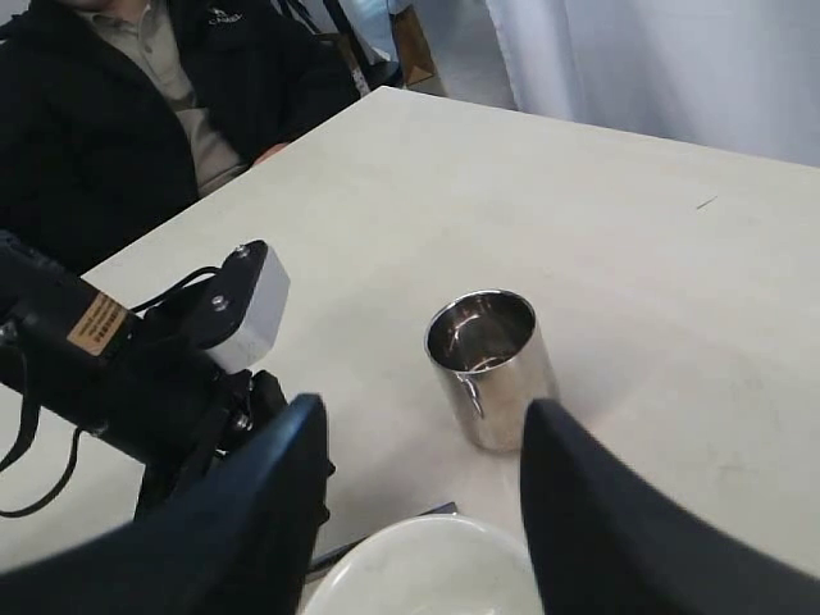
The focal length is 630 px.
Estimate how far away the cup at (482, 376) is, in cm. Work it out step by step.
True size: about 6.1 cm
Edges: (447, 393), (545, 348)
Size in the image = sqrt((545 - 447)^2 + (393 - 348)^2) = 108 px
Depth = focal length * true size / size in the image = 630 * 6.1 / 108 = 35.6 cm
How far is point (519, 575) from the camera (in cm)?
29.3
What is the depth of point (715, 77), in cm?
78.5
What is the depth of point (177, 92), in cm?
104.9
